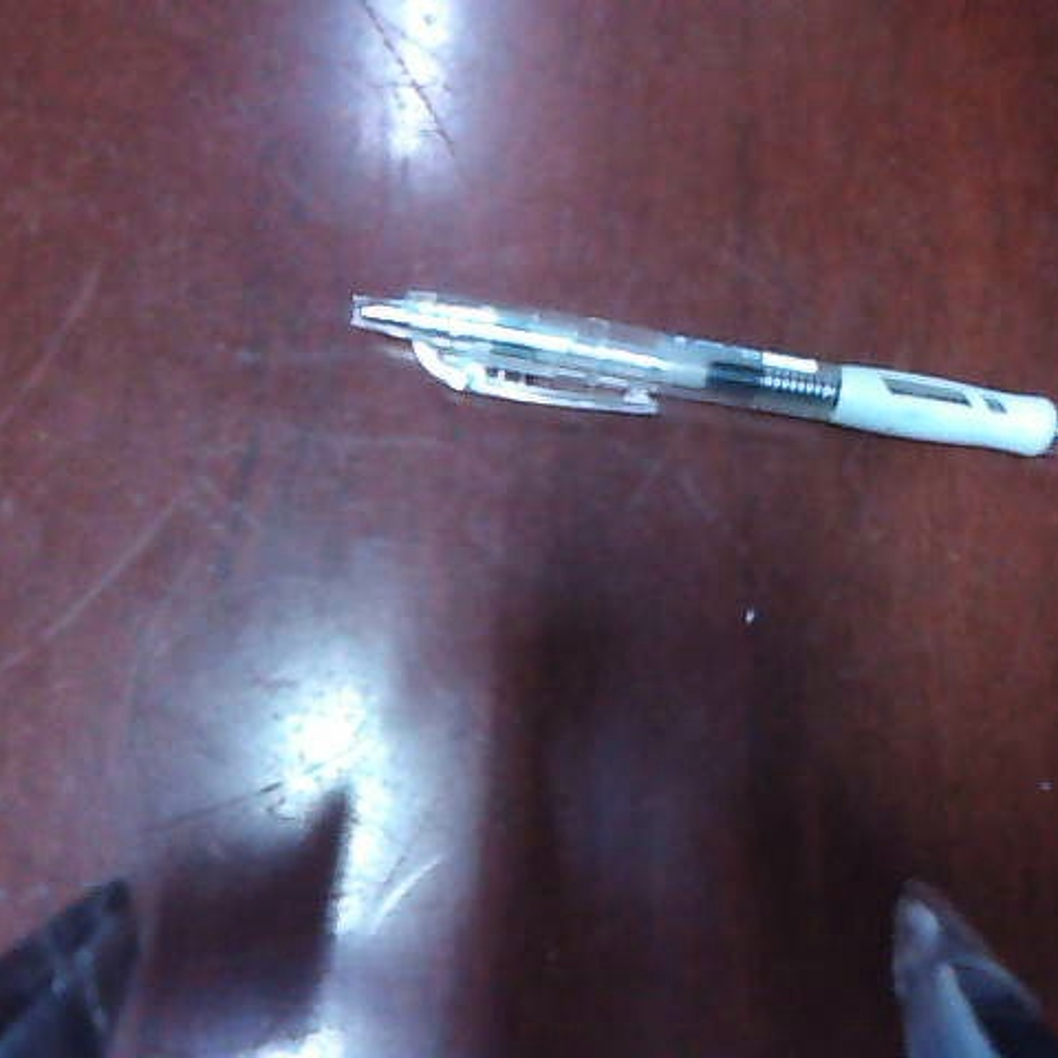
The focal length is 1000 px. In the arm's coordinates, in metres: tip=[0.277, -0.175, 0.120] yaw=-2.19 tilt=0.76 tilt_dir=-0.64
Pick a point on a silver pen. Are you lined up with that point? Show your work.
Silver pen: at (519, 353)
Spot straight below the gripper: (546, 868)
Gap right in the picture: about -0.008 m
Gap up in the picture: about 0.087 m
Picture right, in the arm's axes = (cos(yaw), sin(yaw)) = (cos(-2.19), sin(-2.19)) = (-0.580, -0.814)
Picture up, in the arm's axes = (-sin(yaw), cos(yaw)) = (0.814, -0.580)
Move = gap right * picture right + gap up * picture up = -0.008 * (-0.580, -0.814) + 0.087 * (0.814, -0.580) = (0.075, -0.044) m
Goal = tip + move = (0.277, -0.175) + (0.075, -0.044) = (0.352, -0.219) m
Length of the move = sqrt(0.075^2 + (-0.044)^2) = 0.087 m
Lined up (within 0.02 m)? 0.087 >= 0.02, so no
